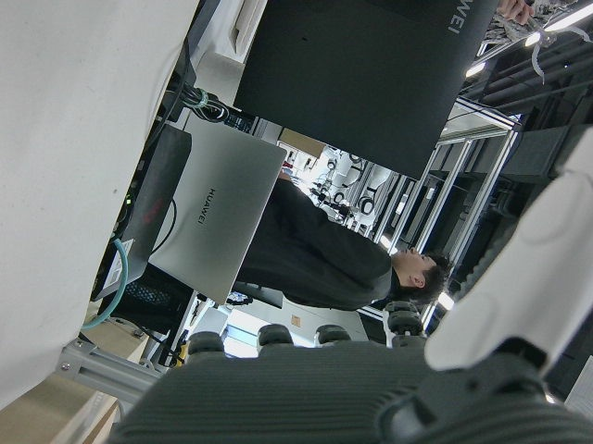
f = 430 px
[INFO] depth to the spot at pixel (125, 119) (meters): 0.39
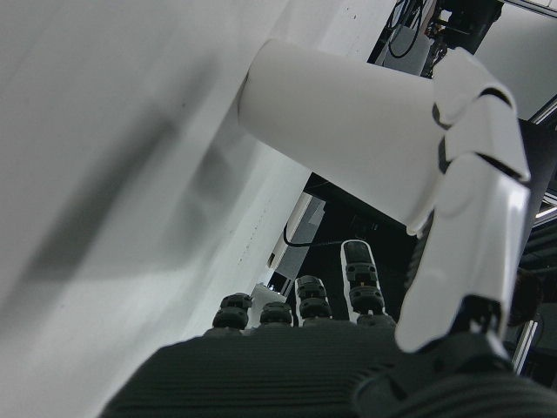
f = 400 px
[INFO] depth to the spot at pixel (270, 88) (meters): 0.19
